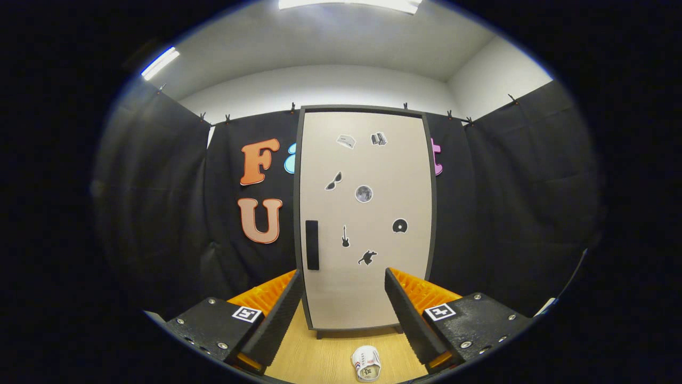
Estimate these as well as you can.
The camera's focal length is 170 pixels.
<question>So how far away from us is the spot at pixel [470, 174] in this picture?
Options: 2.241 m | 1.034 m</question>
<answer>1.034 m</answer>
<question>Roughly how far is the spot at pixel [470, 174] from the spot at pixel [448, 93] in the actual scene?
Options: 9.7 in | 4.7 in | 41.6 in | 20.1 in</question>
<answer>41.6 in</answer>
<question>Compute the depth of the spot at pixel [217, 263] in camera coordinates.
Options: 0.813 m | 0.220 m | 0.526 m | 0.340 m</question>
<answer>0.813 m</answer>
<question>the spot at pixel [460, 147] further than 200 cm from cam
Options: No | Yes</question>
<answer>No</answer>
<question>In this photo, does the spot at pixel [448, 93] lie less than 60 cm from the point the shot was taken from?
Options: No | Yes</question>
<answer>No</answer>
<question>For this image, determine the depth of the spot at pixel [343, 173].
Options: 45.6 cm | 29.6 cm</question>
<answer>45.6 cm</answer>
